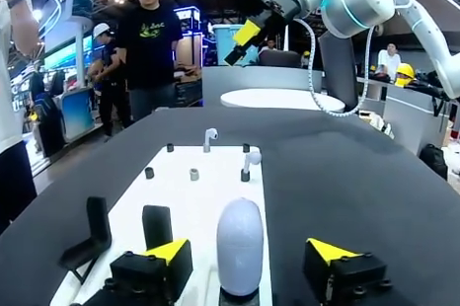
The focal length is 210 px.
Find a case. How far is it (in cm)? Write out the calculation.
Location: (240, 239)
Endpoints: (216, 247), (263, 247)
Apparent size = 263 − 216 = 47 px
Physical size ≈ 2.2 cm
Distance = focal length × physical size ÷ apparent size = 210 × 2.2 ÷ 47 = 9.8 cm
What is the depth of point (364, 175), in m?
0.260
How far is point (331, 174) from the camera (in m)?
0.263
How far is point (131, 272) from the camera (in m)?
0.064
